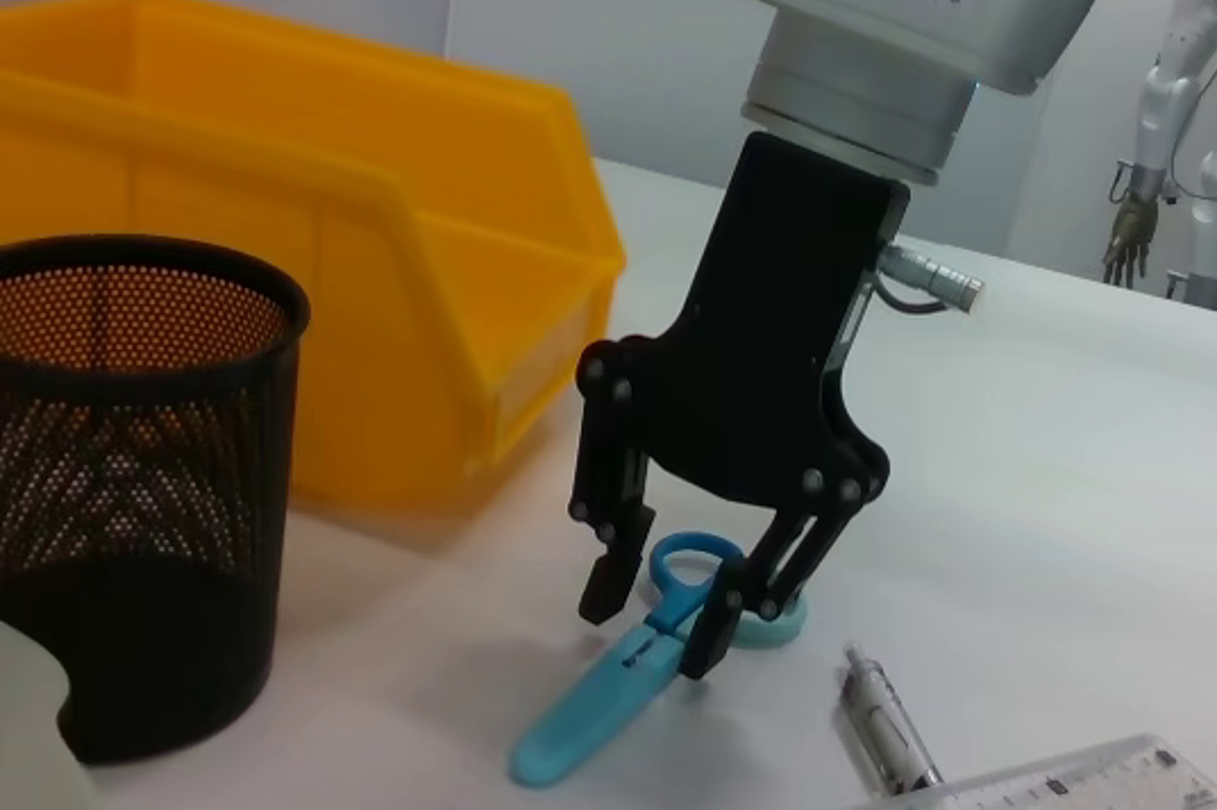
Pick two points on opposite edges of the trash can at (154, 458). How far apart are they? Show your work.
True size ≈ 12.8 cm
Endpoints: (154, 239), (154, 752)
Size in pixels = 752 - 239 = 513 px
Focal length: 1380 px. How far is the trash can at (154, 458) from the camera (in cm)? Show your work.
Distance from the camera = focal length · true size / size in pixels = 1380 · 12.8 / 513 = 34.4 cm
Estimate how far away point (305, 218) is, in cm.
40.9
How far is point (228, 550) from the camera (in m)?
0.33
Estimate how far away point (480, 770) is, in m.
0.35
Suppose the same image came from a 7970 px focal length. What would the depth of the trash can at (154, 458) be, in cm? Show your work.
Distance from the camera = focal length · true size / size in pixels = 7970 · 12.8 / 513 = 198.9 cm
